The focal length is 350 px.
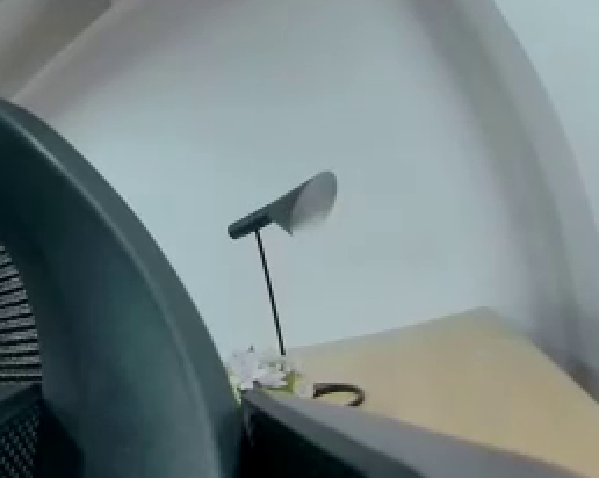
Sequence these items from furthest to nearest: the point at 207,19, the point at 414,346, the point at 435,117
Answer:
1. the point at 207,19
2. the point at 435,117
3. the point at 414,346

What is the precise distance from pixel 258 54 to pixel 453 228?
0.980 meters

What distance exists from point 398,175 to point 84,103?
1.584 meters

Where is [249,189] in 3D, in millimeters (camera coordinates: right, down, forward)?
(-192, -200, 1415)

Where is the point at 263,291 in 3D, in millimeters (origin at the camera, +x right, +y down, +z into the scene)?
(-135, 208, 1417)

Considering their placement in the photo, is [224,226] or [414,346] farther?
[224,226]

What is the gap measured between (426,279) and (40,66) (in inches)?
87.53

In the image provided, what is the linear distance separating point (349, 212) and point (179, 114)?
84.1 centimetres

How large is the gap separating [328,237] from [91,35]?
162.9cm

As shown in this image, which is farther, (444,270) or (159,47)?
(159,47)

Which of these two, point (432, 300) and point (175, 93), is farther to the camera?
point (175, 93)

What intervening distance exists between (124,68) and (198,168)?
711 millimetres

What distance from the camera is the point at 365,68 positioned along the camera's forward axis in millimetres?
1291

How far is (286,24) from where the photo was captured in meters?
1.339

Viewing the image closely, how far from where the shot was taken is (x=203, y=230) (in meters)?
1.462

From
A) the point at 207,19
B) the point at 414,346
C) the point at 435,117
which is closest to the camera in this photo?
the point at 414,346

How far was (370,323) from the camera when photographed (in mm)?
1327

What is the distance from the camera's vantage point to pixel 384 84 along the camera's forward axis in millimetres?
1279

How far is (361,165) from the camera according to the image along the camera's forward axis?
4.325 feet

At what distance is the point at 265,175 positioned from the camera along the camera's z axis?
1398 millimetres

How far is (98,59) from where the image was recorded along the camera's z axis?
1.531m

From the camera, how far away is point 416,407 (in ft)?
2.158

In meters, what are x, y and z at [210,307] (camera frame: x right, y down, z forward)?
(-0.365, 0.298, 1.468)
